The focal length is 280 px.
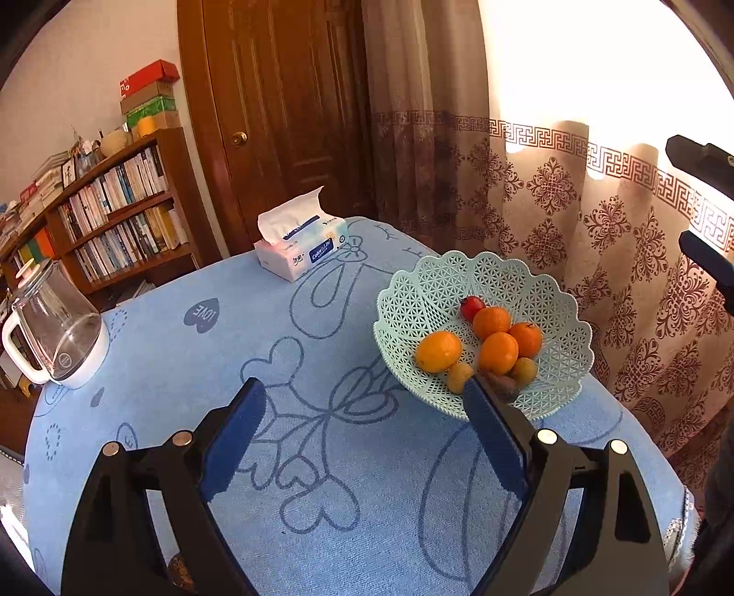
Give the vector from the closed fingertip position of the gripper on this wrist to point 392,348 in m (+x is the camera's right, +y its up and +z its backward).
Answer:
(0.026, -0.007, -0.122)

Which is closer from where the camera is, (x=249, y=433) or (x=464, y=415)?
(x=249, y=433)

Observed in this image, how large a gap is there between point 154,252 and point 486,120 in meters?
1.438

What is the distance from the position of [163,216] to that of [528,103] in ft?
4.267

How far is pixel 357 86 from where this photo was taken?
0.994 meters

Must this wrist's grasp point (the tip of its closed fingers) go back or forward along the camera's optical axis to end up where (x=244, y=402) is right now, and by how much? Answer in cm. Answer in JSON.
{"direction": "back", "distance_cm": 4.0}

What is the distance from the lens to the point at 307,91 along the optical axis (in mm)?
961

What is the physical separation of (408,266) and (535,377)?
0.761 ft

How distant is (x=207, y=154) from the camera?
1.009m

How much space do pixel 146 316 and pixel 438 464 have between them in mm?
474

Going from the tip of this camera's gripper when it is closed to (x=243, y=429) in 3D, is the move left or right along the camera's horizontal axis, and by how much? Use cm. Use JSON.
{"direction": "left", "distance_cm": 4.3}

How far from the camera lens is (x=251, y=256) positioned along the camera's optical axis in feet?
1.556

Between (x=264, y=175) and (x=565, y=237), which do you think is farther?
(x=264, y=175)

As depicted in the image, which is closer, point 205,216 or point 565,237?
point 565,237

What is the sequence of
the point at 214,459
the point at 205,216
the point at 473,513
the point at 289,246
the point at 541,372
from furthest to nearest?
the point at 205,216 → the point at 289,246 → the point at 541,372 → the point at 473,513 → the point at 214,459

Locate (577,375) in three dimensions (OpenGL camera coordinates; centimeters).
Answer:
(18.3, -6.3, -18.6)

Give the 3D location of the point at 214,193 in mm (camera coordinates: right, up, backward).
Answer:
(-704, 514, -1126)

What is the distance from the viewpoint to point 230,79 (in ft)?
2.730

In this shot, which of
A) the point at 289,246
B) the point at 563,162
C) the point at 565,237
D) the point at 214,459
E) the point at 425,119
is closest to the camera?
the point at 214,459

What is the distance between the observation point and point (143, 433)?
21.6cm

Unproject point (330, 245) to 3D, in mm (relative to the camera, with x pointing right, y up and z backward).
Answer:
(-52, 90, -433)

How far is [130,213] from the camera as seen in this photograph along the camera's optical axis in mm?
848

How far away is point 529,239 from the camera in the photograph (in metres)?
0.626

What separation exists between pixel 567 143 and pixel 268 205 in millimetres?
1218

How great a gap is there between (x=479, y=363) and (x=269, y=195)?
1243 mm

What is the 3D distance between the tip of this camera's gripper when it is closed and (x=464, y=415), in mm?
94

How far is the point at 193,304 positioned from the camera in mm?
386
